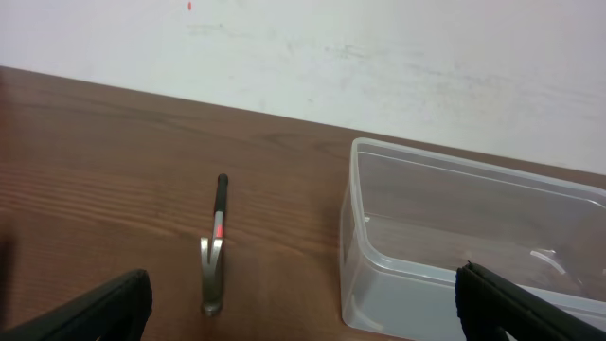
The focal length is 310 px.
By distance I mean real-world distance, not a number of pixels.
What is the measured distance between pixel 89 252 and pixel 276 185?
215mm

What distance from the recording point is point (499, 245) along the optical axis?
394 mm

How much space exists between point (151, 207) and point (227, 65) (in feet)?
1.03

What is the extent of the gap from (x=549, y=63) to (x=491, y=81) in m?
0.10

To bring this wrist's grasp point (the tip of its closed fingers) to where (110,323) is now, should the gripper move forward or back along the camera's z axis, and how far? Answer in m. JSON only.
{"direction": "back", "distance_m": 0.017}

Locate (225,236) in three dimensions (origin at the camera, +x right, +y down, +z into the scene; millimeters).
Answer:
(-82, 67, 318)

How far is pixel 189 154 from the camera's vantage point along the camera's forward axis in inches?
16.93

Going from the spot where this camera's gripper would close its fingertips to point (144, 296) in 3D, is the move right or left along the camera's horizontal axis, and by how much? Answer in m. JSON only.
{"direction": "left", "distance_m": 0.048}

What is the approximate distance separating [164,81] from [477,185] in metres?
0.54

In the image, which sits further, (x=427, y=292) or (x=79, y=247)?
(x=79, y=247)

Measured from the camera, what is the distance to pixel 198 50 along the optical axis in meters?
0.53

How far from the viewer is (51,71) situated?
0.56 metres

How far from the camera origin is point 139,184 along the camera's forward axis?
0.36m

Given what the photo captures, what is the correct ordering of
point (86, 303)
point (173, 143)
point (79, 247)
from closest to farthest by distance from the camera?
1. point (86, 303)
2. point (79, 247)
3. point (173, 143)

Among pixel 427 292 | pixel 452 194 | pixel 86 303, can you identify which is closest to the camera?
pixel 86 303

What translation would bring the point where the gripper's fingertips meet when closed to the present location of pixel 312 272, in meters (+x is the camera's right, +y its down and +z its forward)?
(0.009, 0.065, 0.205)

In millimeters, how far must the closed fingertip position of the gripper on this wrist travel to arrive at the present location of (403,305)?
162

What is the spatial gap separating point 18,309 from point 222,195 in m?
0.19

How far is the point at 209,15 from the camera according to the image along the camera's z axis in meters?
0.50

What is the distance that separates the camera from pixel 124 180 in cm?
36.0

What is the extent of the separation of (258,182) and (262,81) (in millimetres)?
235

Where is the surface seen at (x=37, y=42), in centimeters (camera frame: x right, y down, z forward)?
(-46.9, -22.6, 53.3)

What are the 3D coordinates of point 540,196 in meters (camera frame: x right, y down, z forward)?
(0.284, 0.031, 0.368)

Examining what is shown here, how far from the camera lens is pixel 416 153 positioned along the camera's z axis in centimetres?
33.4

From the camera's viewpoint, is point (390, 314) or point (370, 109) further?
point (370, 109)

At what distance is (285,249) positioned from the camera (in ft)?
1.05

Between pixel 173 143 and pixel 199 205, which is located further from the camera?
pixel 173 143
